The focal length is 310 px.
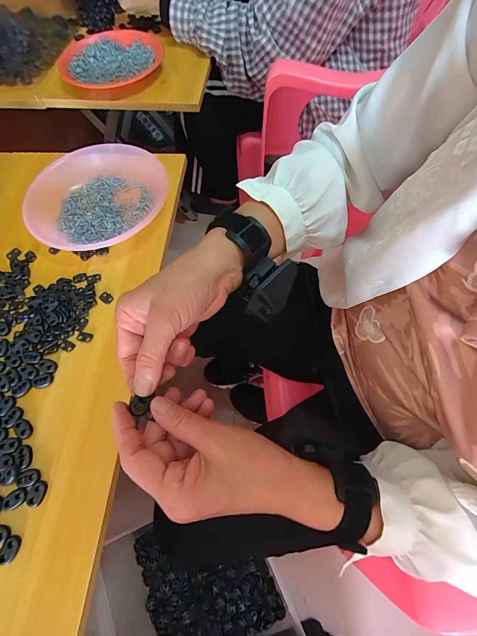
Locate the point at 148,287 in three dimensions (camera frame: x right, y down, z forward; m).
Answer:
(-0.072, -0.024, 0.248)

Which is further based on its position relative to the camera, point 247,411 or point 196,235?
point 196,235

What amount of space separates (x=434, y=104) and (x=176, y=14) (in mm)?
614

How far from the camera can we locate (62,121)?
71.2cm

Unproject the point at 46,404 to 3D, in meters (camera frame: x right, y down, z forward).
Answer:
(-0.206, 0.093, 0.333)

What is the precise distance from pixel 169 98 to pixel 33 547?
67.6 centimetres

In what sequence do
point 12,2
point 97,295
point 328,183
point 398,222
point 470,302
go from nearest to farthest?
point 470,302 < point 398,222 < point 328,183 < point 97,295 < point 12,2

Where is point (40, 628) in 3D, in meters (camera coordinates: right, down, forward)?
(-0.162, 0.254, 0.254)

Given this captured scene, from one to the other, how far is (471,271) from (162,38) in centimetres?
76.0

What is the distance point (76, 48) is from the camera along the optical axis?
0.601m

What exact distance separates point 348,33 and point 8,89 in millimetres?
658

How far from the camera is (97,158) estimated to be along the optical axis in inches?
18.76

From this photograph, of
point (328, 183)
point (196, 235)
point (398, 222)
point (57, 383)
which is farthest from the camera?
point (196, 235)

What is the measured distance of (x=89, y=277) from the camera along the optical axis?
0.400 metres

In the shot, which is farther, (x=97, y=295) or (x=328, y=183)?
(x=97, y=295)

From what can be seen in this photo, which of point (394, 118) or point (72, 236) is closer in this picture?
point (394, 118)

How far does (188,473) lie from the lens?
0.205 metres

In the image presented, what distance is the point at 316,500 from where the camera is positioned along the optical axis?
210 mm

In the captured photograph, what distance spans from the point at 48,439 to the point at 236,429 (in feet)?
0.722

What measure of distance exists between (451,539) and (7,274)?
0.529 metres

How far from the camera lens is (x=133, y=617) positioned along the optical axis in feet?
2.071

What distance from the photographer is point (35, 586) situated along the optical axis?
0.877 feet

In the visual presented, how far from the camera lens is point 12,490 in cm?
29.5
